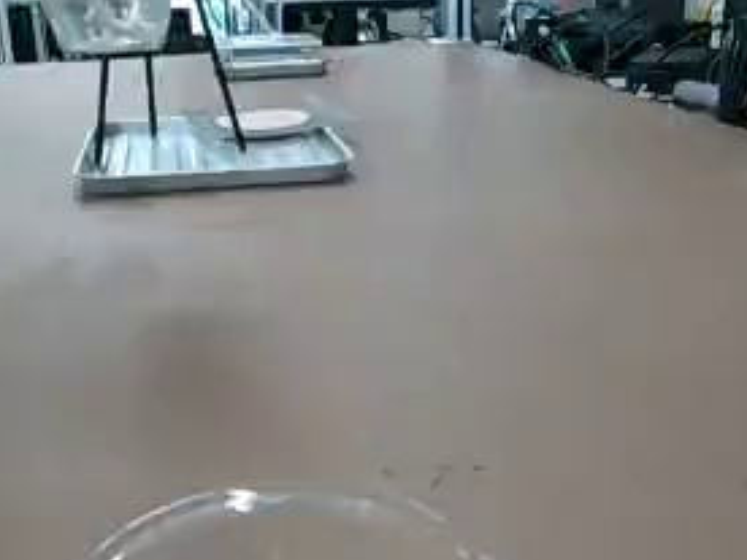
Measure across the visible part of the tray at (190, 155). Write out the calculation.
True span: about 20.5 cm
Opposite edges: (76, 160), (343, 142)
Apparent span = sqrt((343 - 76)^2 + (160 - 142)^2) = 268 px
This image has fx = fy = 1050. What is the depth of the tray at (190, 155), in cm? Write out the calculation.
Depth = focal length * true span / apparent span = 1050 * 20.5 / 268 = 80.3 cm
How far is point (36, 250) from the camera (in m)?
0.592
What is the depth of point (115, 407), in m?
0.382
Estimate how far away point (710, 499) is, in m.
0.309
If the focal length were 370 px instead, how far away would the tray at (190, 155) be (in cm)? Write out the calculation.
Depth = focal length * true span / apparent span = 370 * 20.5 / 268 = 28.3 cm
